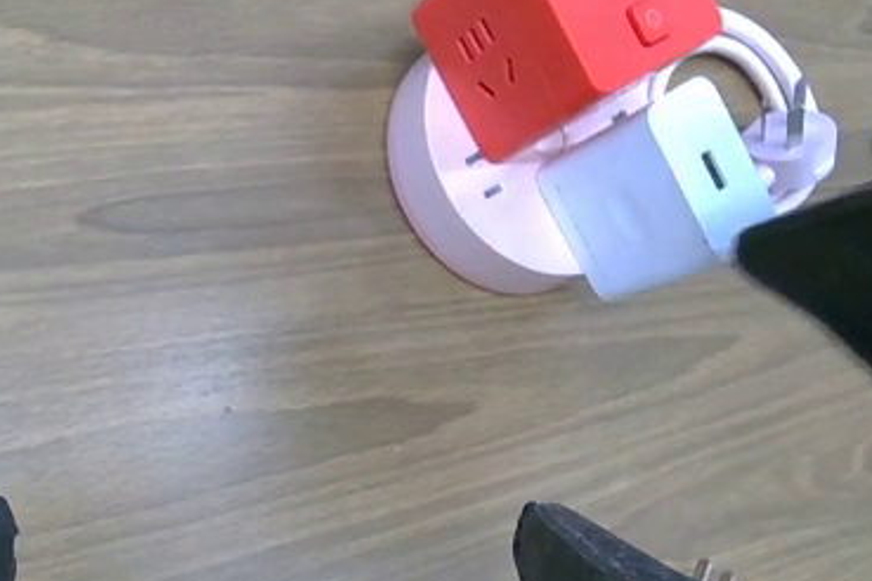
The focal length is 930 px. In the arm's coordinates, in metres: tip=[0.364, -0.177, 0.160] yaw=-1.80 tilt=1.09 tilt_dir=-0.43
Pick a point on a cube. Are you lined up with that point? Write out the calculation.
Cube: pixel (568, 8)
Going straight down, the gripper lands at: (112, 545)
Gap right in the picture ≈ 0.106 m
Gap up in the picture ≈ 0.147 m
Picture right, in the arm's axes = (cos(yaw), sin(yaw)) = (cos(-1.80), sin(-1.80)) = (-0.227, -0.974)
Picture up, in the arm's axes = (-sin(yaw), cos(yaw)) = (0.974, -0.227)
Move = gap right * picture right + gap up * picture up = 0.106 * (-0.227, -0.974) + 0.147 * (0.974, -0.227) = (0.119, -0.137) m
New position = tip + move = (0.364, -0.177) + (0.119, -0.137) = (0.483, -0.314) m
Distance to move = sqrt(0.119^2 + (-0.137)^2) = 0.181 m
Lined up (within 0.02 m)? 0.181 >= 0.02, so no
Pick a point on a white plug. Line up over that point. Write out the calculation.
White plug: pixel (651, 194)
Going straight down, the gripper lands at: (112, 545)
Gap right in the picture ≈ 0.147 m
Gap up in the picture ≈ 0.104 m
Picture right, in the arm's axes = (cos(yaw), sin(yaw)) = (cos(-1.80), sin(-1.80)) = (-0.227, -0.974)
Picture up, in the arm's axes = (-sin(yaw), cos(yaw)) = (0.974, -0.227)
Move = gap right * picture right + gap up * picture up = 0.147 * (-0.227, -0.974) + 0.104 * (0.974, -0.227) = (0.068, -0.167) m
New position = tip + move = (0.364, -0.177) + (0.068, -0.167) = (0.432, -0.344) m
Distance to move = sqrt(0.068^2 + (-0.167)^2) = 0.180 m
Lined up to begin with (within 0.02 m)? 0.180 >= 0.02, so no
